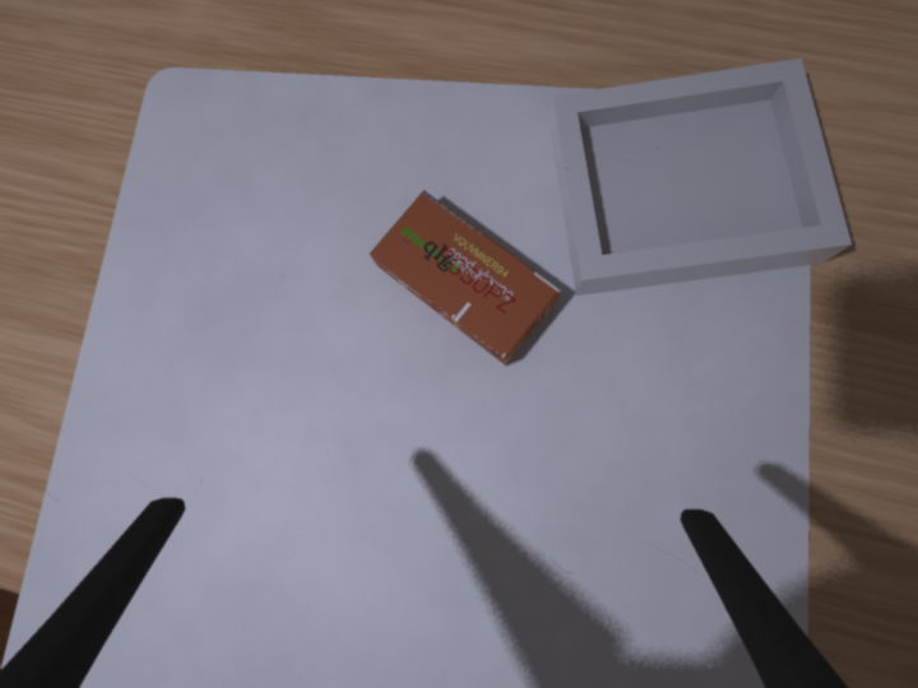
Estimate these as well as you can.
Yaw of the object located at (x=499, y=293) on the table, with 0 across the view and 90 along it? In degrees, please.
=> 39 deg
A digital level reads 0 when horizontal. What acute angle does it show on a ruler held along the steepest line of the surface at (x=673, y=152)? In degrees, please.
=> 0 deg
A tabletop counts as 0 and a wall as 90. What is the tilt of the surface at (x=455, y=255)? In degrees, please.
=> 0 deg
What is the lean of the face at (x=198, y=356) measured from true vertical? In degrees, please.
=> 90 deg
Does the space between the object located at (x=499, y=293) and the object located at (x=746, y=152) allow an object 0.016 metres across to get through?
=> no
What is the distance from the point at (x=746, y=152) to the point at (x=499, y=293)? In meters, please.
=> 0.114 metres
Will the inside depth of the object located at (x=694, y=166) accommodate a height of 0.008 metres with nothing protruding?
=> yes
